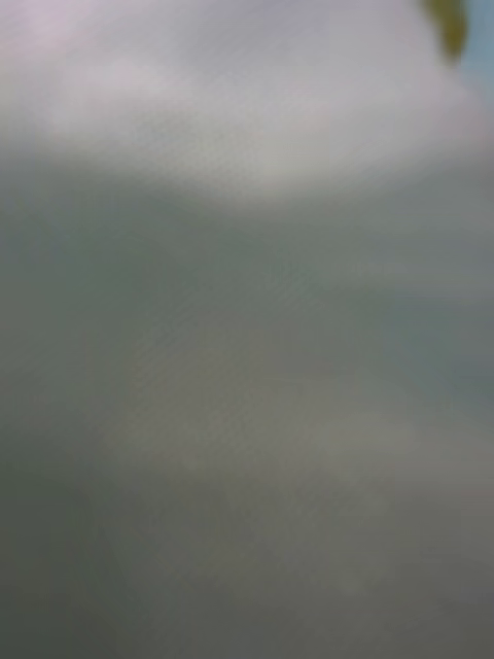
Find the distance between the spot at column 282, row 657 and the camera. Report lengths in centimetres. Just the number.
27.2
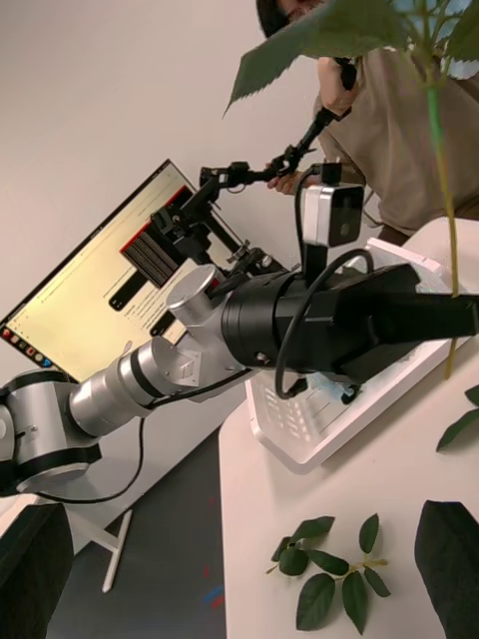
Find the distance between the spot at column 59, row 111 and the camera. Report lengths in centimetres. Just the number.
195.0
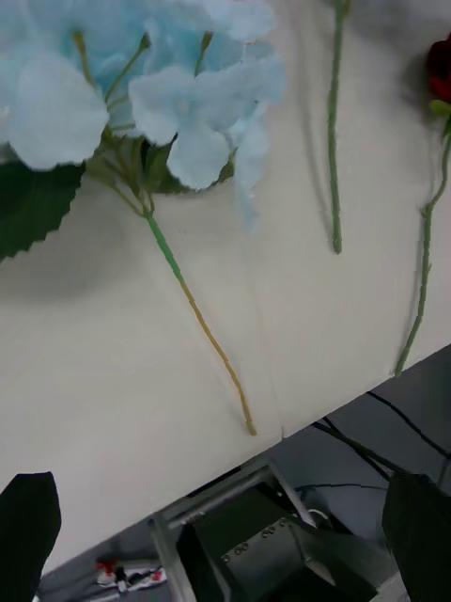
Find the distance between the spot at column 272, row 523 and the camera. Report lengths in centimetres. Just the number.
42.2
